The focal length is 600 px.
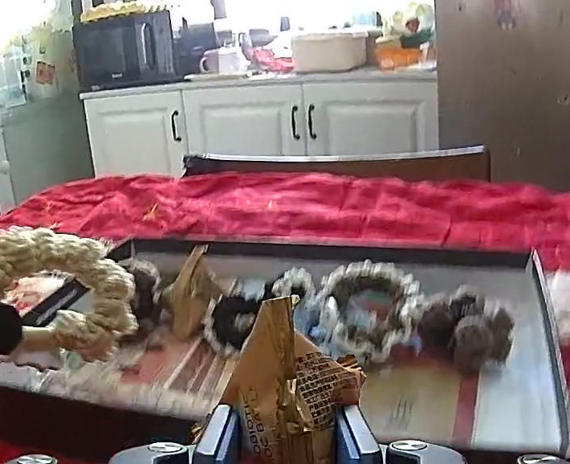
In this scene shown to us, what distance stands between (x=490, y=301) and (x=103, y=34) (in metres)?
2.084

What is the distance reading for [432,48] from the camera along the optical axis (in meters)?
1.862

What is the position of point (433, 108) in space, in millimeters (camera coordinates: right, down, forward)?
(455, -386, 1785)

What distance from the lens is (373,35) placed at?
1.994 m

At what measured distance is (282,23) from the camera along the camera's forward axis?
227.1 cm

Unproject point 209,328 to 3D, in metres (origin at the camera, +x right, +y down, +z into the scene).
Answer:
(-0.048, 0.061, 0.378)

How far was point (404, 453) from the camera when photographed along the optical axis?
9.6 centimetres

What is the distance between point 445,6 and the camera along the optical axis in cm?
134.3

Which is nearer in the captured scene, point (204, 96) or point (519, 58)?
point (519, 58)

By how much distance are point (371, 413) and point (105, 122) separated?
2.129 metres

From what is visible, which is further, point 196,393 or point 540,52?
point 540,52

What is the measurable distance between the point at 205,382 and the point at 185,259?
0.156 metres

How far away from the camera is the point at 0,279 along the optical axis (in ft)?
0.661

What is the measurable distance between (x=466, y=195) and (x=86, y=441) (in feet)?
1.565

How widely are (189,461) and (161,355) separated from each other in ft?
0.932

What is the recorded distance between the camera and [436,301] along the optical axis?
34.0 cm

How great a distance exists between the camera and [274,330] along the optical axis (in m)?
0.140

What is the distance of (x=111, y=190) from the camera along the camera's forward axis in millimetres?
771

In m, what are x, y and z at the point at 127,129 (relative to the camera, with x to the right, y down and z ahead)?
(-0.596, -0.395, 2.199)

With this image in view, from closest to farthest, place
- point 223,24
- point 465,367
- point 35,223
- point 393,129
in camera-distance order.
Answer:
point 465,367 → point 35,223 → point 393,129 → point 223,24

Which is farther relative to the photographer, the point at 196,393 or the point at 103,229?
the point at 103,229

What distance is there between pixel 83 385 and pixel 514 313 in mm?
281

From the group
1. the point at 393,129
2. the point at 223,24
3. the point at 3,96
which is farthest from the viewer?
the point at 223,24
